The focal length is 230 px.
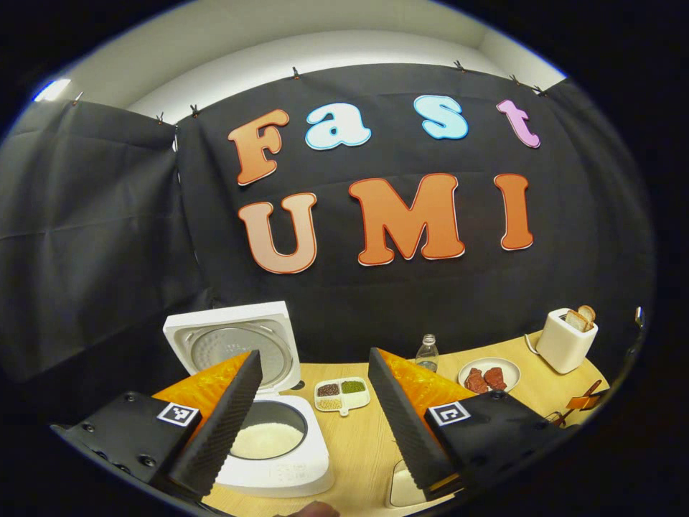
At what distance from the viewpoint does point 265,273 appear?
87.1 cm

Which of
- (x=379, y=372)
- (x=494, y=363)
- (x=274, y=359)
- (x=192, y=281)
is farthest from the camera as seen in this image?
(x=192, y=281)

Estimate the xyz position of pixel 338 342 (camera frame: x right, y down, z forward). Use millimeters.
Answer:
(-16, 372, 840)

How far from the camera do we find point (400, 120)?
66.7cm

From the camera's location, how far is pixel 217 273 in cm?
92.6

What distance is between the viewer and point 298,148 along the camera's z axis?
29.67 inches

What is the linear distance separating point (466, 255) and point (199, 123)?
4.317 ft

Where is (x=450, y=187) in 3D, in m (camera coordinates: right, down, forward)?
(0.348, -0.254, 0.656)

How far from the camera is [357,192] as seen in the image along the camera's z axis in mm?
723

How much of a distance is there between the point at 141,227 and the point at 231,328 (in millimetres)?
663

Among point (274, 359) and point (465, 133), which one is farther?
point (465, 133)

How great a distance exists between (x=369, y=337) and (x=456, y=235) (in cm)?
50.8

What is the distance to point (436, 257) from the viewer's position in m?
0.707

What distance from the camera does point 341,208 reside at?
2.470ft

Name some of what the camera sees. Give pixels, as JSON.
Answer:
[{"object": "white rice cooker", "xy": [277, 459]}]

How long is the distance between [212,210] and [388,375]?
101.9 cm

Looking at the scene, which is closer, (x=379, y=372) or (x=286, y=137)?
(x=379, y=372)

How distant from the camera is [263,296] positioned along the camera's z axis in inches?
36.31
